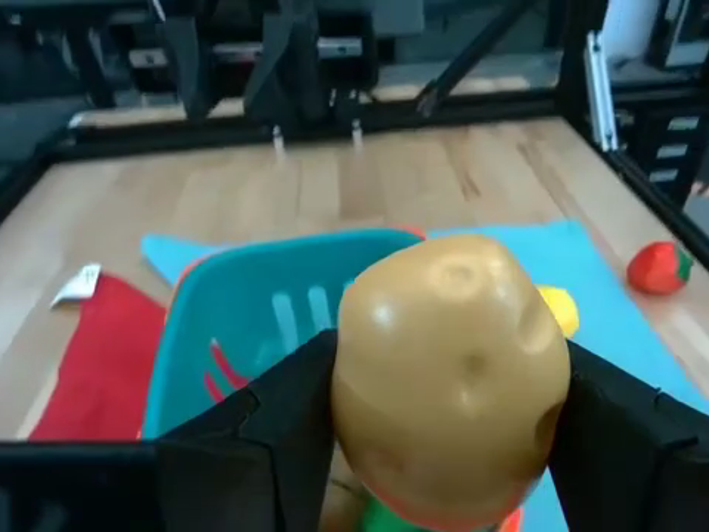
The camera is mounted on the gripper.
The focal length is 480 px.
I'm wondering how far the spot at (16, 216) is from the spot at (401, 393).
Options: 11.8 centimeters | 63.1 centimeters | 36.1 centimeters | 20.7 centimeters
63.1 centimeters
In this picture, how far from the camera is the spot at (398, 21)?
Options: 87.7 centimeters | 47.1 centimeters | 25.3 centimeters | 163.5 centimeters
87.7 centimeters
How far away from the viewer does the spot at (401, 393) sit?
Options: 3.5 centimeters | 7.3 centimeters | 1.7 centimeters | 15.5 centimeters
7.3 centimeters
